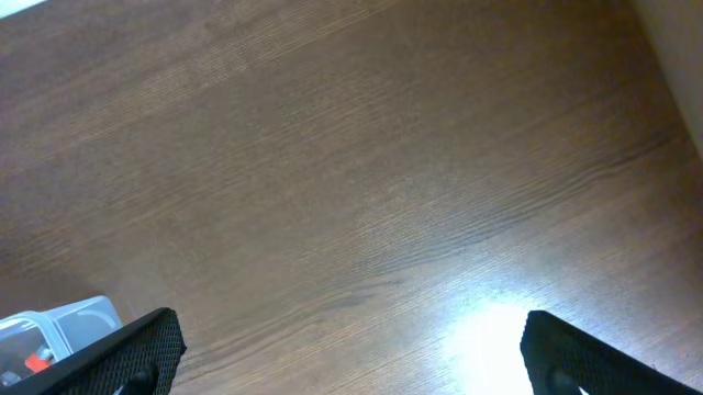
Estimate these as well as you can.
Depth to the point at (382, 379), please. (in centimeters) 37.9 cm.
is the point at (341, 317) further away than 70 cm from cam
Write 1 for yes and 0 for no. 0
Estimate how far from the lens the point at (282, 45) is. (in centimeters) 37.9 cm.
